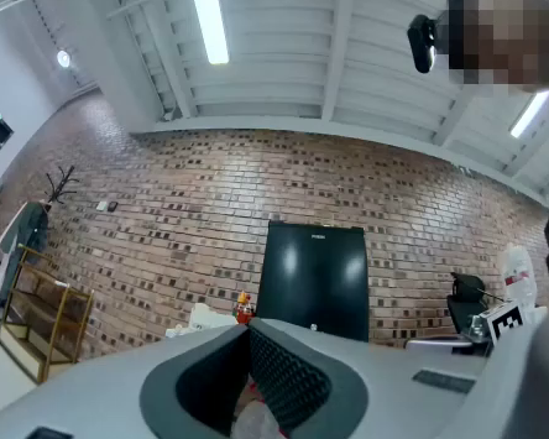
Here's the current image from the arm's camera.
- Let me know the depth of the surface at (150,111).
- The camera is 1.73 m from the surface at (150,111).
- What depth would a depth sensor at the camera report for the surface at (160,109)?
- Close to 1.88 m.
- Could you work out the distance between the surface at (215,252) and the surface at (240,256)?
- Looks like 0.16 m.
- distance camera the surface at (99,167)
- 1.50 m, roughly.
